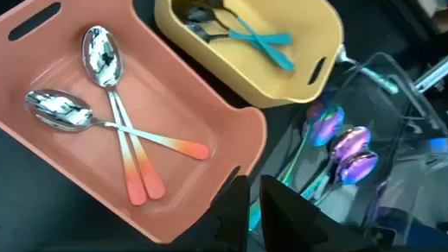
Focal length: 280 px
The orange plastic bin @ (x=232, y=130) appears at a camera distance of 0.289 metres.
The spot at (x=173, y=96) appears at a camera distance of 0.305 metres.
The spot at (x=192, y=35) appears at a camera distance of 0.278 metres.
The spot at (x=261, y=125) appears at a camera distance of 0.257 metres.
